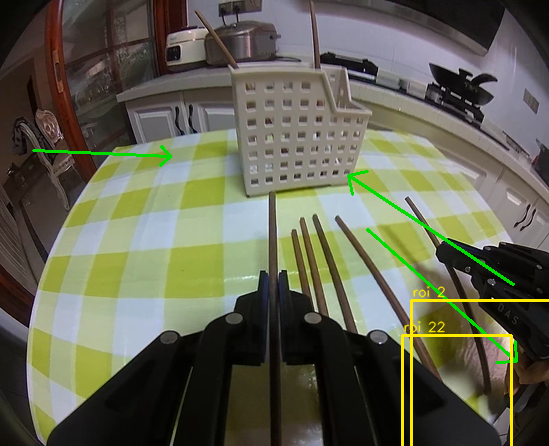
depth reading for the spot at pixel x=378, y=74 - 730 mm
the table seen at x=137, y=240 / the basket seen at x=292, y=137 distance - 205 mm
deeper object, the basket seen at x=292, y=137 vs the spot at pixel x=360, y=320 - the basket seen at x=292, y=137
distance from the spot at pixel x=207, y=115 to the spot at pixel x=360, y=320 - 731 mm
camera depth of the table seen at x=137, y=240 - 207 mm
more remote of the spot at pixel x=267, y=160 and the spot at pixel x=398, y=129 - the spot at pixel x=398, y=129
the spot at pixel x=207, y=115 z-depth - 635 mm
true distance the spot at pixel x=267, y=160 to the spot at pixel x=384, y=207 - 159 mm
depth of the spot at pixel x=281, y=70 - 145 mm
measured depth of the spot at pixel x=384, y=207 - 247 mm
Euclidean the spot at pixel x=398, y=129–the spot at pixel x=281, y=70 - 472 mm
